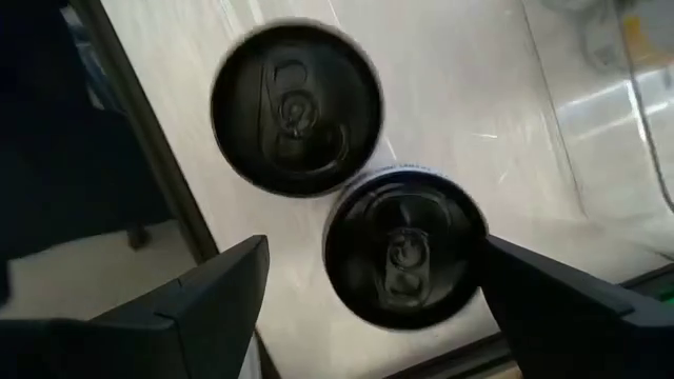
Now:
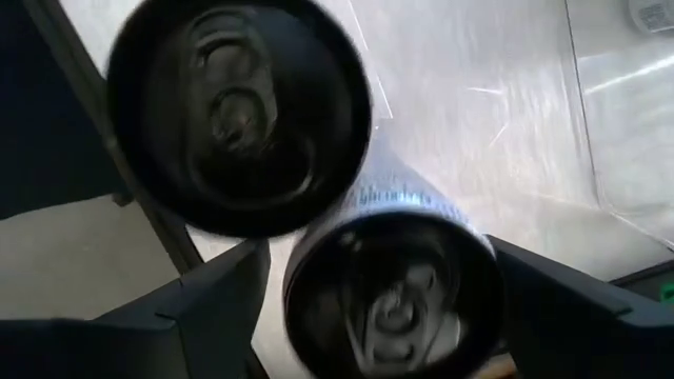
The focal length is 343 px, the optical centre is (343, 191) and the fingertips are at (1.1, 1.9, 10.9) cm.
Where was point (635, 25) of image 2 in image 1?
[593, 62]
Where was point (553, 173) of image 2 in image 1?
[543, 194]
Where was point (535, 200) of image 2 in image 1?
[530, 220]
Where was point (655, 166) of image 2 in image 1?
[630, 180]
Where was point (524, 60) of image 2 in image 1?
[508, 100]
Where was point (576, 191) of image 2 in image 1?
[564, 207]
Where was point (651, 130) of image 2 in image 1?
[620, 147]
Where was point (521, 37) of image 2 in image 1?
[504, 81]
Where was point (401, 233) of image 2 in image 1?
[408, 189]
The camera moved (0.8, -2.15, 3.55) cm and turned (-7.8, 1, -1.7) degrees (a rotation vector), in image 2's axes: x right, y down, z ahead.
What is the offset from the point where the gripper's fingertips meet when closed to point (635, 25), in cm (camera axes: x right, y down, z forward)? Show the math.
In image 1: (593, 62)
Lens distortion: small
With the camera's turn undone = (593, 62) rotated by (7.8, -1, 1.7) degrees = (604, 16)
Shift in x = 604 - 635 = -31 px
Pixels from centre = 604 - 343 = 261 px
Depth = (focal length × move right - pixels from centre × move ahead) / shift = (343 × 0.8 - 261 × 3.55) / (-31) = (274.4 - 926.55) / (-31) = -652.15 / (-31) = 21.0 cm
Right of the camera ≈ 18.1 cm
Down from the camera ≈ -10.3 cm
From the fingertips = (right, down, depth) - fingertips = (18.1, -10.3, 21.0) - (1.1, 1.9, 10.9) = (17.0, -12.2, 10.1) cm
If I closed now, would that point be between the fingertips? no
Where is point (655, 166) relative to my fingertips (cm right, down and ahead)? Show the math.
In image 1: (630, 180)
Lens distortion: small
With the camera's turn undone = (630, 180) rotated by (7.8, -1, 1.7) degrees = (624, 142)
Shift in x = 624 - 655 = -31 px
Pixels from centre = 624 - 343 = 281 px
Depth = (focal length × move right - pixels from centre × move ahead) / shift = (343 × 0.8 - 281 × 3.55) / (-31) = (274.4 - 997.55) / (-31) = -723.15 / (-31) = 23.3 cm
Right of the camera ≈ 21.5 cm
Down from the camera ≈ -1.7 cm
From the fingertips = (right, down, depth) - fingertips = (21.5, -1.7, 23.3) - (1.1, 1.9, 10.9) = (20.4, -3.6, 12.4) cm
If I closed now, would that point be between the fingertips? no
